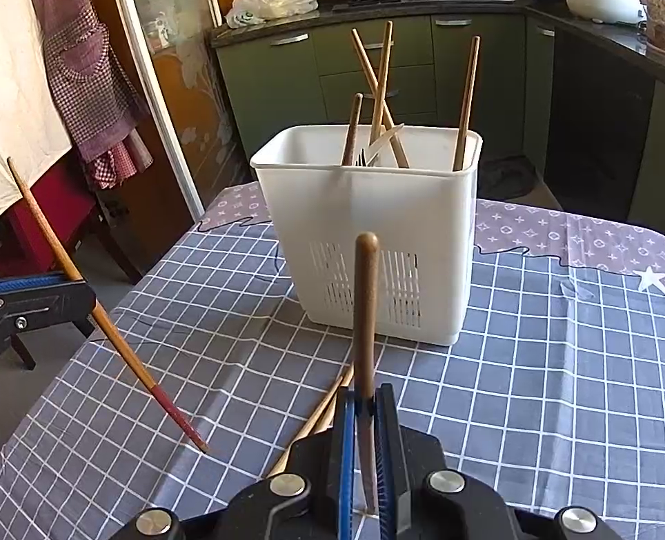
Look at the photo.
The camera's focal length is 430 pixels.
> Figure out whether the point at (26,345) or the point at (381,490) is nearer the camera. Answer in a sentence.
It's the point at (381,490).
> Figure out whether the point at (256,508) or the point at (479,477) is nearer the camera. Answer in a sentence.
It's the point at (256,508).
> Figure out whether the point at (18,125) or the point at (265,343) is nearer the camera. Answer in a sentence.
It's the point at (265,343).
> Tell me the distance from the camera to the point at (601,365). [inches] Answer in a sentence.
The point at (601,365) sits about 11.0 in away.
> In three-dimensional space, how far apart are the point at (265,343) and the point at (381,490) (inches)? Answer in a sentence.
That's roughly 11.4 in.
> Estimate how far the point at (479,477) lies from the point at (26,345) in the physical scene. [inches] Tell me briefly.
Approximately 77.5 in.
